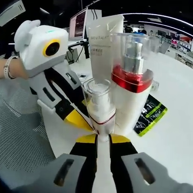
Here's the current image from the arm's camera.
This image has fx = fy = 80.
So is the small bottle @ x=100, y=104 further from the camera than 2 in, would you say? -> yes
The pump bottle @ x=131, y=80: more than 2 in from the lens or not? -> yes
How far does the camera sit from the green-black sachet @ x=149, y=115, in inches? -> approximately 6.7 in
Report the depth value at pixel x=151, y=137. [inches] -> approximately 5.1 in
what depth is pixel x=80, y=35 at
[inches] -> approximately 17.5 in
